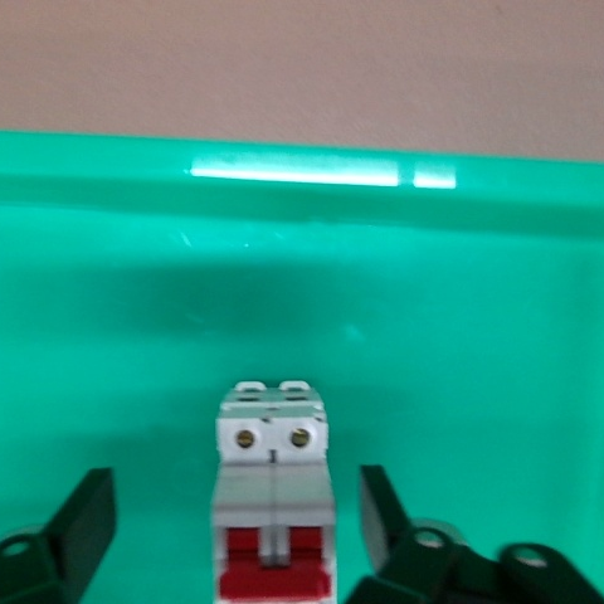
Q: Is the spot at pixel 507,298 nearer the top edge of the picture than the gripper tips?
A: Yep.
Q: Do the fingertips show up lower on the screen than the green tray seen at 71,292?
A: Yep.
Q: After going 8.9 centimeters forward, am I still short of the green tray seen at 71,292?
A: nope
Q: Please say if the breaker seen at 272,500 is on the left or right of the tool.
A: From what I can see, right.
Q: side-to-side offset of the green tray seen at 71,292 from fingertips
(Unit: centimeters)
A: Something like 7.0 centimeters left.
